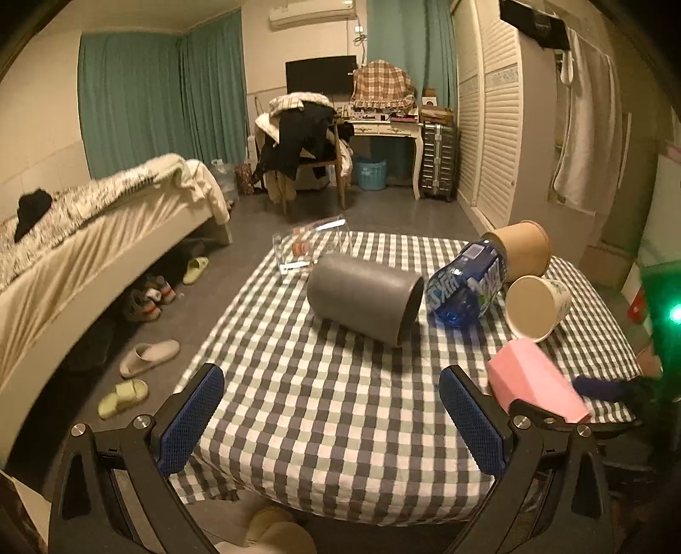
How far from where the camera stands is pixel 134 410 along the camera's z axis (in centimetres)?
66.9

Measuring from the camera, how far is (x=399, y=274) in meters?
0.221

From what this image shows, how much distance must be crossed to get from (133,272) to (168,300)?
0.273 meters

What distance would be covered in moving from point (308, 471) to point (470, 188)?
2.173 m

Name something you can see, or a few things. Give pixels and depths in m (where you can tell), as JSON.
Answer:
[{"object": "bed", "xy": [85, 239]}, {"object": "white paper cup", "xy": [539, 305], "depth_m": 0.208}, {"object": "brown paper cup", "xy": [522, 252], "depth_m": 0.272}, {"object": "grey cup", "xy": [362, 298], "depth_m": 0.223}, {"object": "checked bench", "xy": [324, 409], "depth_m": 0.193}, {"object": "clear container", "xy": [309, 252]}]

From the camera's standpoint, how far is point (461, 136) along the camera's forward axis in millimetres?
1895

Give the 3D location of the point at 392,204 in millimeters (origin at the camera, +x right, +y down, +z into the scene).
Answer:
(515, -725, 2059)

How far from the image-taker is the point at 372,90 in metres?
1.871

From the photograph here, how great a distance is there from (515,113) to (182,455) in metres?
1.595

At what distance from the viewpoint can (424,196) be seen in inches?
86.99

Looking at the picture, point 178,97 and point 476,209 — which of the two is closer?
point 476,209

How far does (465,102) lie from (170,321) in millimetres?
2663

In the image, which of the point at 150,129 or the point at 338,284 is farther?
the point at 150,129

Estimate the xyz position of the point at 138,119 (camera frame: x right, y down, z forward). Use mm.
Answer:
(-2100, -1891, 1804)

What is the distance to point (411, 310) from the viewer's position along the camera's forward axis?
0.261m

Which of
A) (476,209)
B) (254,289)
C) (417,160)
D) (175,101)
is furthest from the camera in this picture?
(175,101)

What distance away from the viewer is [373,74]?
5.935ft

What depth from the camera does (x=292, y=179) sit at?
1727mm
